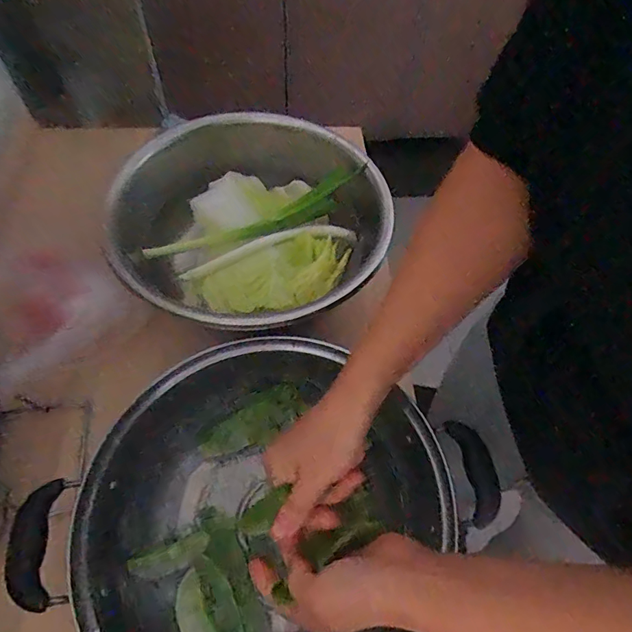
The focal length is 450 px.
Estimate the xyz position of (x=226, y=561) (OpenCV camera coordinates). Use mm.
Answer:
(-69, 191, 367)

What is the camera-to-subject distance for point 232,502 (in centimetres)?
39.1

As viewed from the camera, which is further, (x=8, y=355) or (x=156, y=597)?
(x=8, y=355)

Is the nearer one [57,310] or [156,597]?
[156,597]

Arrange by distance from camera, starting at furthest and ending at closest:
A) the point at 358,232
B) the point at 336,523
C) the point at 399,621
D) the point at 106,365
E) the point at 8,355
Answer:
the point at 358,232 > the point at 106,365 > the point at 8,355 > the point at 336,523 > the point at 399,621

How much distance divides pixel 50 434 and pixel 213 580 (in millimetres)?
207

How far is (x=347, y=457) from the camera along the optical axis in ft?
1.03

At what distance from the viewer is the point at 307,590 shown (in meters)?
0.30

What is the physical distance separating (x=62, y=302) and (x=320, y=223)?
27.3 centimetres

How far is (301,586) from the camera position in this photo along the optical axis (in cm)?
30.0

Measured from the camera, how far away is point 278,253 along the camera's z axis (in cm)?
49.9

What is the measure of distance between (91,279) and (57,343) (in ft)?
0.23

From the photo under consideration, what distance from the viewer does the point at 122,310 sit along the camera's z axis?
47.0cm

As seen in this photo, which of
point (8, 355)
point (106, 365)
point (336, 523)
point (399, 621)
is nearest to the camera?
point (399, 621)

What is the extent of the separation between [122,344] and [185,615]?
253mm

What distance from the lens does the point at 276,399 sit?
0.44 m

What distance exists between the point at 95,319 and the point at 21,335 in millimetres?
62

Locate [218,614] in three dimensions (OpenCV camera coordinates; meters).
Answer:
(-0.072, 0.221, 0.349)

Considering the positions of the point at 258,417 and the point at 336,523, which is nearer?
the point at 336,523

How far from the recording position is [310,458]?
320 millimetres

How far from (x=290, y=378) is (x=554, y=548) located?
0.823 ft

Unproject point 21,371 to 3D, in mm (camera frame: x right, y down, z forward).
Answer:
(-268, 49, 427)

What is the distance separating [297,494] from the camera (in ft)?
1.05
